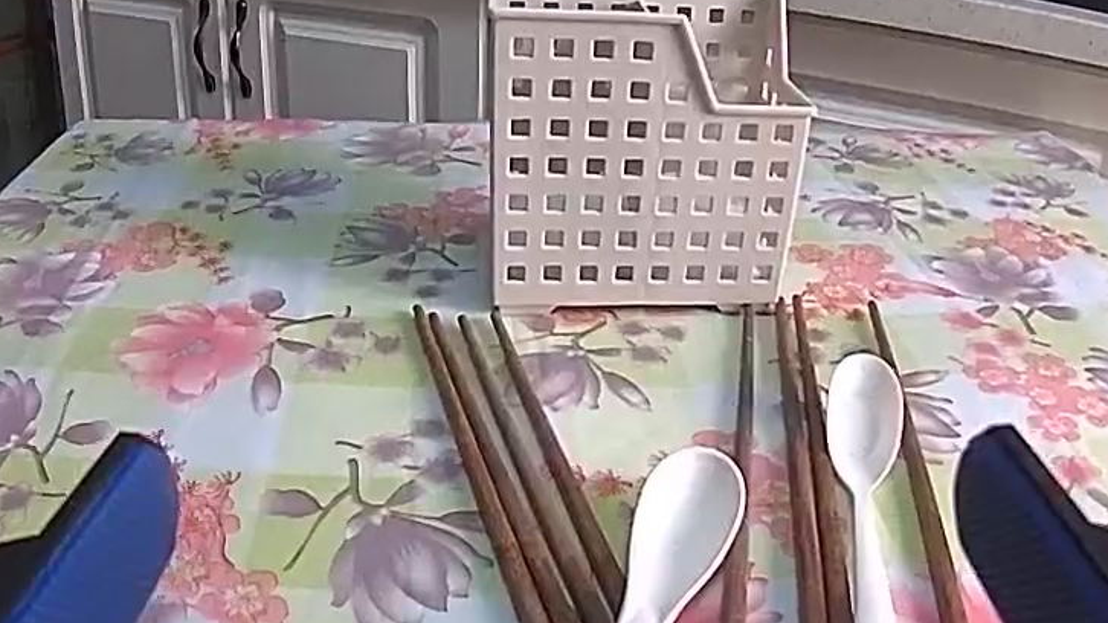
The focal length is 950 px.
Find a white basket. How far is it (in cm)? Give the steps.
Location: (652, 119)
Edges: (491, 141), (807, 136)
Apparent size = √((807 − 491)² + (141 − 136)²) = 316 px
Physical size ≈ 14.3 cm
Distance = focal length × physical size ÷ apparent size = 950 × 14.3 ÷ 316 = 43.0 cm
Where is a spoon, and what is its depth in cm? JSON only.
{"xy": [687, 512], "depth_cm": 30.8}
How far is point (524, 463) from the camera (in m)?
0.345
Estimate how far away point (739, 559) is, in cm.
29.8
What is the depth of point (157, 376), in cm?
38.1
